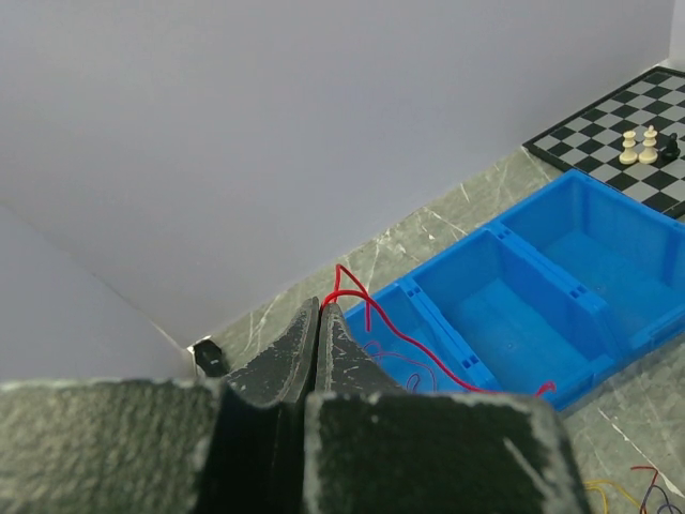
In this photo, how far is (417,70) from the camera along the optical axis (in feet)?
2.33

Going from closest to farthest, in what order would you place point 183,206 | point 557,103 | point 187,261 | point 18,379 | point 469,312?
point 18,379 < point 469,312 < point 183,206 < point 187,261 < point 557,103

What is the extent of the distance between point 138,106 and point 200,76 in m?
0.10

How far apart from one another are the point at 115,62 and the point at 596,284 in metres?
0.75

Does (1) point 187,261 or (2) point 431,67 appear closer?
(2) point 431,67

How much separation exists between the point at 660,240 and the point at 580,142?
32.3 cm

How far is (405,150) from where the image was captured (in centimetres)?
78.9

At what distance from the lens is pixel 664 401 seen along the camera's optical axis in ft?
1.57

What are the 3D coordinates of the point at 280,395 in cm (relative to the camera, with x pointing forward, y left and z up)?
(7.0, 1.0, -2.3)

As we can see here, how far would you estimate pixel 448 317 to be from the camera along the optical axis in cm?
66.6

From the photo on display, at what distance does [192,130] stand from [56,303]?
32.4 centimetres

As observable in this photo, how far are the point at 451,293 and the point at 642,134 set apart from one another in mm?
459

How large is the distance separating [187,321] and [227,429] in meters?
0.87

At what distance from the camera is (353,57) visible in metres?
0.67

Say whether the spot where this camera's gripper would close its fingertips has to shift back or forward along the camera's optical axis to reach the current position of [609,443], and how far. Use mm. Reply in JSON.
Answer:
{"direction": "forward", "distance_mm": 325}

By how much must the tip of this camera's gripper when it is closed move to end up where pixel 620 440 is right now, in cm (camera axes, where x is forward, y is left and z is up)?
(32.2, -32.4, -18.8)

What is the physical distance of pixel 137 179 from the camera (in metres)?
0.66

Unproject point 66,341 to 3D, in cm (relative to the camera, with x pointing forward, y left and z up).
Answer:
(57.1, 37.8, -11.2)

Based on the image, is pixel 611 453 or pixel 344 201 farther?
pixel 344 201

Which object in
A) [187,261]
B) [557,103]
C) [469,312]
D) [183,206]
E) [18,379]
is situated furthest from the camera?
[557,103]

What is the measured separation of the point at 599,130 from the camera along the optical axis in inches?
30.71

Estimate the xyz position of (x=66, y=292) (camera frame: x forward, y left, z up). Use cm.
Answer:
(63.5, 42.0, -5.1)

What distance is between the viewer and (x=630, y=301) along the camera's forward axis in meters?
0.57

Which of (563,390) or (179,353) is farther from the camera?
(179,353)

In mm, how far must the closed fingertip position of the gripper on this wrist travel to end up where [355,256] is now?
706

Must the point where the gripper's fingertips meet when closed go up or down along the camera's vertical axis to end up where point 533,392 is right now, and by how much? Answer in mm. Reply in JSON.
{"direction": "down", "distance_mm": 155}

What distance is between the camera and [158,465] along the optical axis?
30mm
